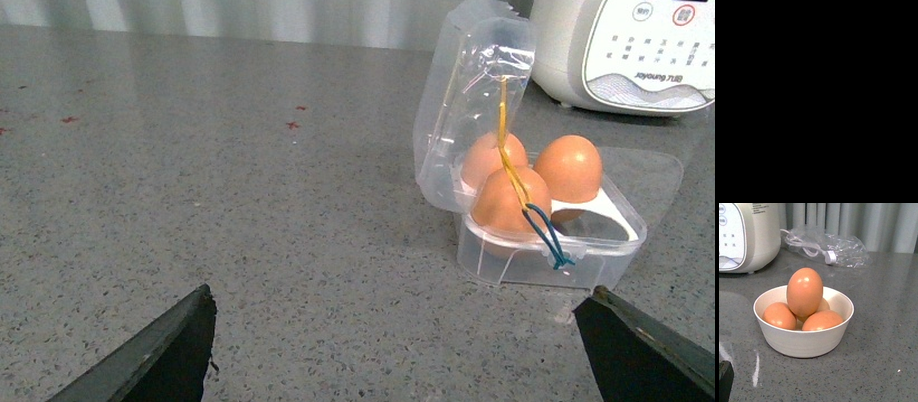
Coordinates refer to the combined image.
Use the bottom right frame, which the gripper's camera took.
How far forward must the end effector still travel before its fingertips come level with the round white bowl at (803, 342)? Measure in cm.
11.7 centimetres
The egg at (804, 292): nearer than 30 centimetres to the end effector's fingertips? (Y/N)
Y
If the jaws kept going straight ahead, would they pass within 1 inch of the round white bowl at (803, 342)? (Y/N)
N
